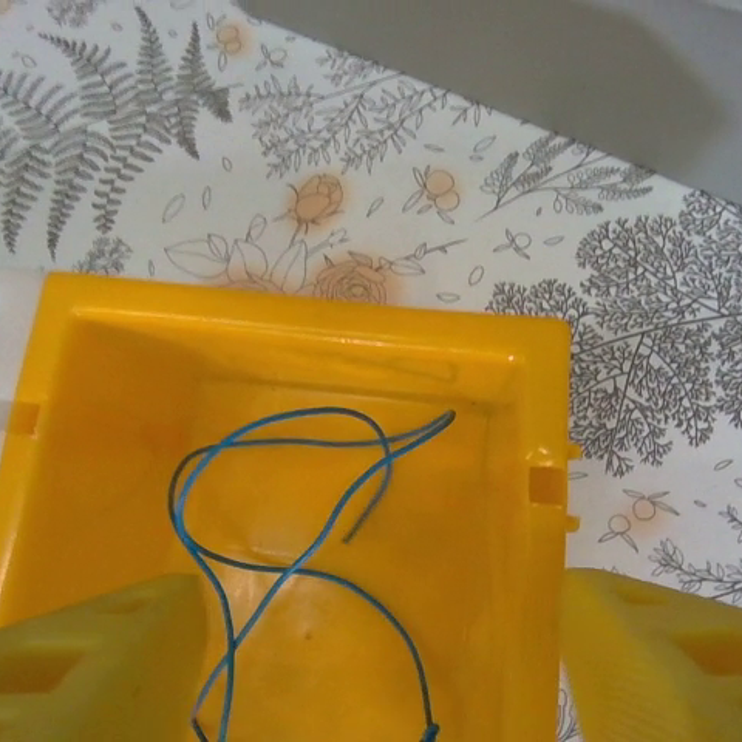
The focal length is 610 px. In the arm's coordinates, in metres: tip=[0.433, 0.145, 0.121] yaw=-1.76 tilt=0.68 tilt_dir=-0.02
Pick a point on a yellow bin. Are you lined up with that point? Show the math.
Yellow bin: at (540, 401)
Where the gripper would land if it went straight down: (421, 556)
Offset right in the image ≈ 0.030 m
Offset up in the image ≈ 0.035 m
Image right, in the arm's axes = (cos(yaw), sin(yaw)) = (cos(-1.76), sin(-1.76)) = (-0.188, -0.982)
Image up, in the arm's axes = (-sin(yaw), cos(yaw)) = (0.982, -0.188)
Move = offset right × image right + offset up × image up = 0.030 × (-0.188, -0.982) + 0.035 × (0.982, -0.188) = (0.029, -0.036) m
Goal = tip + move = (0.433, 0.145) + (0.029, -0.036) = (0.462, 0.109) m
Distance to move = √(0.029² + (-0.036)²) = 0.046 m
Lined up (within 0.02 m)? 0.046 ≥ 0.02, so no
